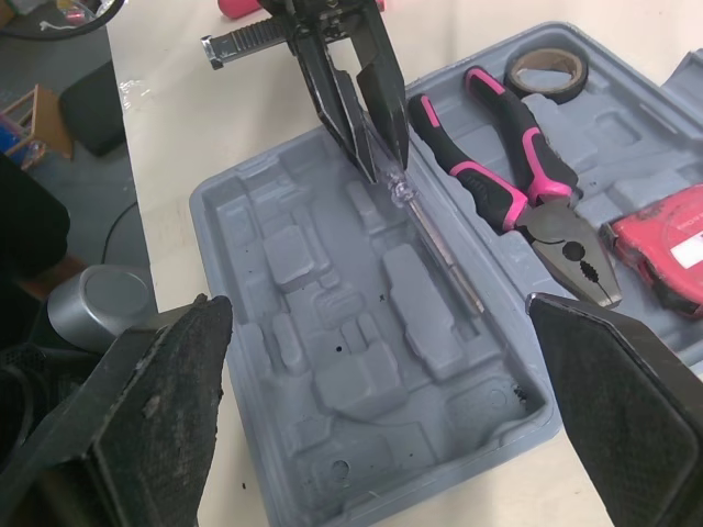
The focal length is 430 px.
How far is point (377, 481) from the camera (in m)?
0.169
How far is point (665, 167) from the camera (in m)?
0.208
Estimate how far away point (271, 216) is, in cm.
24.4
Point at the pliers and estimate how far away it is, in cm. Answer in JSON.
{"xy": [562, 238], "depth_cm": 19.1}
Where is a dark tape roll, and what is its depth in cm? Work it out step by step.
Location: (553, 59)
Endpoints: (507, 68), (585, 80)
Span in pixels = √((585 − 507)² + (80 − 68)²) = 79 px
Real span ≈ 4.3 cm
Distance = focal length × real span ÷ span in pixels = 430 × 4.3 ÷ 79 = 23.4 cm
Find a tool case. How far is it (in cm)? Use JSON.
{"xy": [381, 392], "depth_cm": 18.5}
